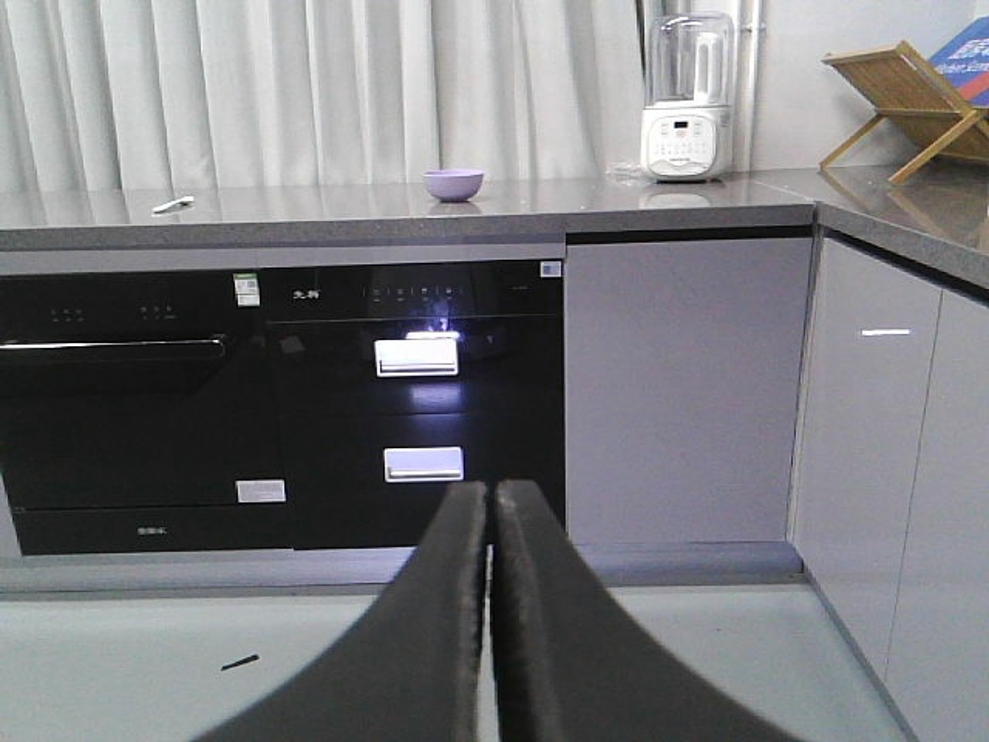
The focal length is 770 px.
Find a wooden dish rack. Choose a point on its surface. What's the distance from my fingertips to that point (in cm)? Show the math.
Where the fingertips would meet: pixel (493, 542), depth ~ 12.0 cm
Wooden dish rack: pixel (904, 101), depth ~ 166.2 cm
Ahead = object depth - fingertip depth = 166.2 - 12.0 = 154.2 cm
Right of the fingertips ~ 88.7 cm
Down from the fingertips ~ -57.0 cm
Distance = sqrt(ahead**2 + right**2 + down**2) = sqrt(154.2**2 + 88.7**2 + (-57.0)**2) = 186.8 cm
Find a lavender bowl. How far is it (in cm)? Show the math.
Pixel: (452, 184)
Edge pixels: (425, 186), (481, 186)
Apparent span = 481 - 425 = 56 px
Physical span ~ 11.4 cm
Depth = focal length * physical span / apparent span = 770 * 11.4 / 56 = 156.8 cm
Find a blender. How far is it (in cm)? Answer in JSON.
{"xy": [688, 101], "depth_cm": 176.4}
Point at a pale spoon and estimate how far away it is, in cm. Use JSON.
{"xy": [172, 206], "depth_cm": 166.5}
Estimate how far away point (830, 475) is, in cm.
138.5
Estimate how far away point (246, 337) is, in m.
1.509
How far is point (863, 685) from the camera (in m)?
1.353
